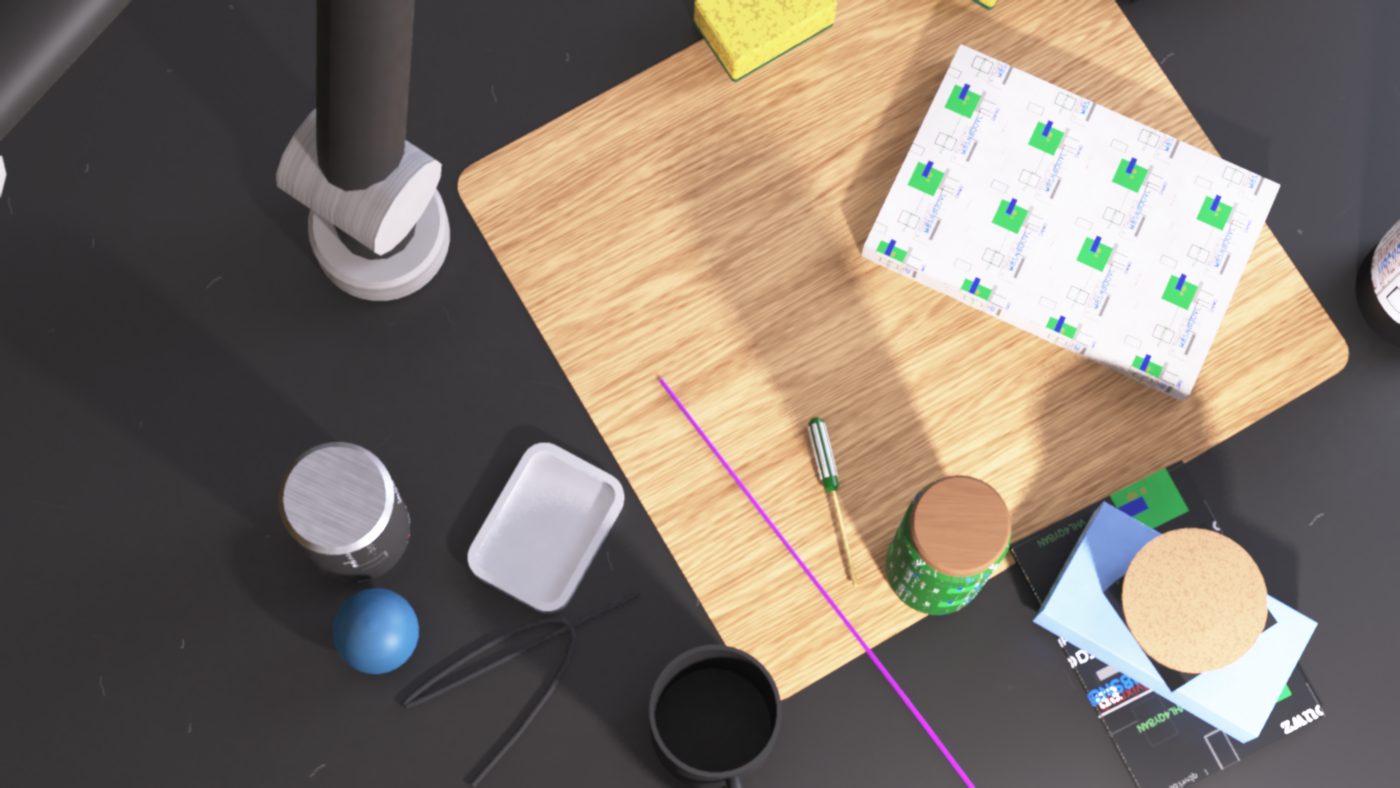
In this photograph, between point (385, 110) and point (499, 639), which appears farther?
point (499, 639)

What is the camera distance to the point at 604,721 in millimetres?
1588

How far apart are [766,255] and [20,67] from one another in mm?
687

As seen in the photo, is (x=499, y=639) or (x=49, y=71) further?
(x=499, y=639)

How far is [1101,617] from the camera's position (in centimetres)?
155.8

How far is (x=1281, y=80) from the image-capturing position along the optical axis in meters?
1.711

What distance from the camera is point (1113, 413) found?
5.399ft

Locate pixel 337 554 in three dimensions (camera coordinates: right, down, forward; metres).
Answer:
(-0.232, 0.103, 1.507)

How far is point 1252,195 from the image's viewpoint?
1664mm

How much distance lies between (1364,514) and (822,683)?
0.395 metres

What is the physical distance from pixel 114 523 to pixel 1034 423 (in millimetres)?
639

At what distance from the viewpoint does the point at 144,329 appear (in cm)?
165.2

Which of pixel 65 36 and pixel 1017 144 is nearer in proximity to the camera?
pixel 65 36

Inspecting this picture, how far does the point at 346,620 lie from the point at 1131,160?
0.634m

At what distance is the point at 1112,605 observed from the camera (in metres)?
1.556

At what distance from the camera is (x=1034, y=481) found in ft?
5.356

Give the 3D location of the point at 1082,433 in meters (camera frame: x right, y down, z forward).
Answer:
(0.266, 0.028, 1.642)
